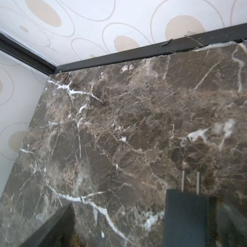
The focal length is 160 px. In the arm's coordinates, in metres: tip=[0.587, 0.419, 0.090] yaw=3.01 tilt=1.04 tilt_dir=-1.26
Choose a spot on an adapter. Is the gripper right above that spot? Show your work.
Adapter: pixel (185, 227)
Going straight down, the gripper lands at: (174, 209)
Error right in the image ≈ 0.007 m
Error up in the image ≈ -0.010 m
Image right, in the arm's axes = (cos(yaw), sin(yaw)) = (cos(3.01), sin(3.01)) = (-0.991, 0.131)
Image up, in the arm's axes = (-sin(yaw), cos(yaw)) = (-0.131, -0.991)
Move = error right × image right + error up × image up = 0.007 × (-0.991, 0.131) + (-0.010) × (-0.131, -0.991) = (-0.006, 0.011) m
New position = tip + move = (0.587, 0.419) + (-0.006, 0.011) = (0.581, 0.430) m
Distance to move = √((-0.006)² + 0.011²) = 0.013 m
Lined up (within 0.02 m)? 0.013 < 0.02, so yes
